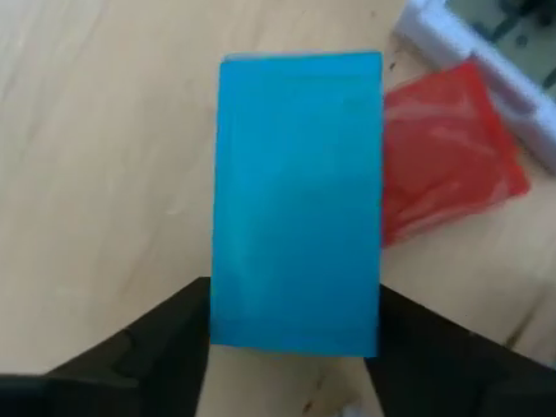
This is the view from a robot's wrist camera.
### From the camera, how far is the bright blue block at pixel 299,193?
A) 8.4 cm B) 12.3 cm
A) 8.4 cm

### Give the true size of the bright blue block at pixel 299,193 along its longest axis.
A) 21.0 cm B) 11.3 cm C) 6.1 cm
C) 6.1 cm

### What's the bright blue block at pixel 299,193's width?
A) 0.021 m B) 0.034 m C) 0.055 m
B) 0.034 m

